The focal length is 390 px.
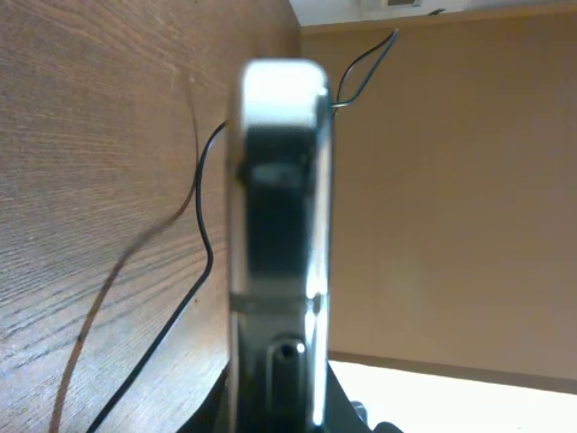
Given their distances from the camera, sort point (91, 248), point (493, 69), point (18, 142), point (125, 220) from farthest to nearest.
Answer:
point (493, 69) > point (125, 220) > point (91, 248) > point (18, 142)

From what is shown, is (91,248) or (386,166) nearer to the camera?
(91,248)

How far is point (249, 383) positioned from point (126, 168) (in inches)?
8.64

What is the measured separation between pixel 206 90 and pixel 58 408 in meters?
0.284

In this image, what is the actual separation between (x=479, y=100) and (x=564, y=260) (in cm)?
39.7

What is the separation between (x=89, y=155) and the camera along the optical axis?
215mm

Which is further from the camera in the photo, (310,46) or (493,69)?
(310,46)

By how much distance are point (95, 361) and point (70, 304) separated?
0.042m

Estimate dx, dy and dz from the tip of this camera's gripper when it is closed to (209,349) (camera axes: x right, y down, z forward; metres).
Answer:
(-0.078, 0.100, 0.298)

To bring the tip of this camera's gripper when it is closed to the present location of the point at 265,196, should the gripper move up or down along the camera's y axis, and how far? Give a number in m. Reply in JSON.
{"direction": "up", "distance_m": 0.037}

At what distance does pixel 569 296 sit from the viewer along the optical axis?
85.2 cm

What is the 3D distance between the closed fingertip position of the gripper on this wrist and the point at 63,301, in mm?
153

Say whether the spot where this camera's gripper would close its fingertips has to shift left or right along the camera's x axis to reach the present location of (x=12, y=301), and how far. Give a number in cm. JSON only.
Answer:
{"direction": "left", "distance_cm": 11.9}

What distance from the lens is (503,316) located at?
88.8 cm

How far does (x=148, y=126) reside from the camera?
275mm

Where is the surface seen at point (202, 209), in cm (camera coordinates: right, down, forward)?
(-8.2, -0.6, 37.1)

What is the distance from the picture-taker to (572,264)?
2.769 ft

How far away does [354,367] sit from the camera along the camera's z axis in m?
0.991

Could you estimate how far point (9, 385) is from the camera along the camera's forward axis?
0.548 ft

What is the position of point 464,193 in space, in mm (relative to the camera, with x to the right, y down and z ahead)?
(397, -53, 878)

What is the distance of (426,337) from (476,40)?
69.1cm

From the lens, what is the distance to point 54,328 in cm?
19.2

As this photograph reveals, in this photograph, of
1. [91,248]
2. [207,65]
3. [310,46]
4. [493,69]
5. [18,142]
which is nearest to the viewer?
[18,142]

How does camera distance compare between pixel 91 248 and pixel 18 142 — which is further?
pixel 91 248

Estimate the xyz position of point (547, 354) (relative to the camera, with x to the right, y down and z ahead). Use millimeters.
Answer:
(584, 310, 873)

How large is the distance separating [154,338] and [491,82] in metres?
0.877

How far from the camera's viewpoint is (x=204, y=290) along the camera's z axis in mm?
381
